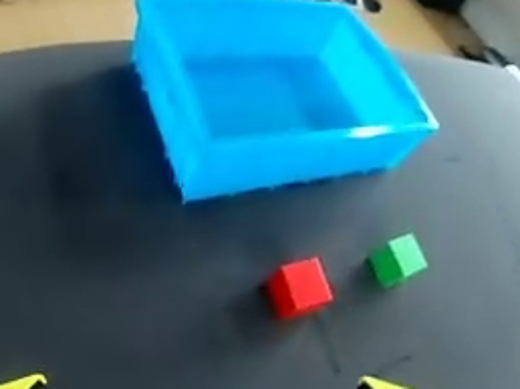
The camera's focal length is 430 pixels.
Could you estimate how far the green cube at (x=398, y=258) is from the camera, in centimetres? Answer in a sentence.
The z-distance from the camera to the green cube at (x=398, y=258) is 29.5 centimetres.
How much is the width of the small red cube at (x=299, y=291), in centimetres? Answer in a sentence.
The breadth of the small red cube at (x=299, y=291) is about 3.8 centimetres.
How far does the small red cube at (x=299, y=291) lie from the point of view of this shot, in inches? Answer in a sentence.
The depth of the small red cube at (x=299, y=291) is 10.4 inches.
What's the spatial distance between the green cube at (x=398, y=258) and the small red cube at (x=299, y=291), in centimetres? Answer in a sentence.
Measured point to point, the green cube at (x=398, y=258) and the small red cube at (x=299, y=291) are 9.2 centimetres apart.
